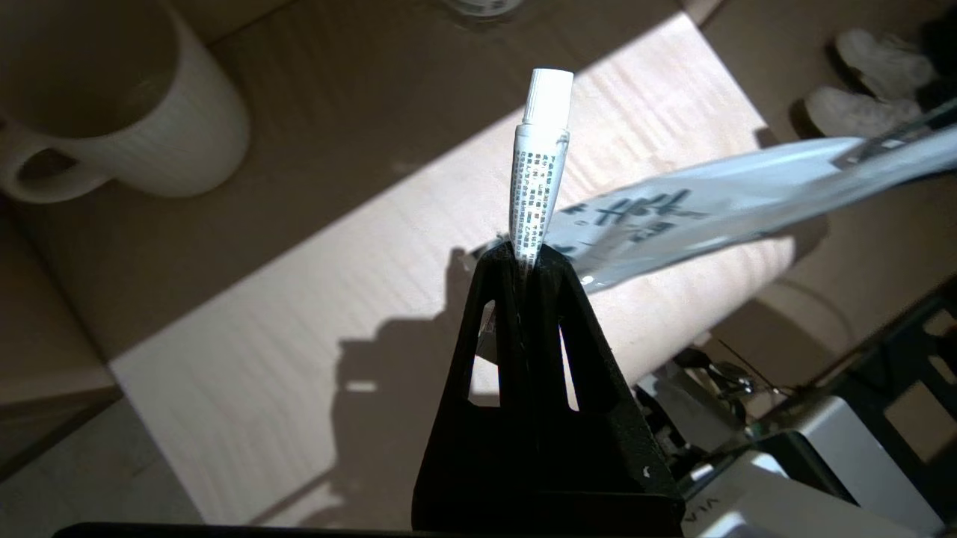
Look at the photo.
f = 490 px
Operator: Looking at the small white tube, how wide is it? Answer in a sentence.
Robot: I'd estimate 1.2 cm.
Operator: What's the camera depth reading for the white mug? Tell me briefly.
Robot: Roughly 27.4 cm.
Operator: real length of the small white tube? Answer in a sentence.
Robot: That's around 4.7 cm.
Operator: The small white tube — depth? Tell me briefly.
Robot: 10.9 cm or so.
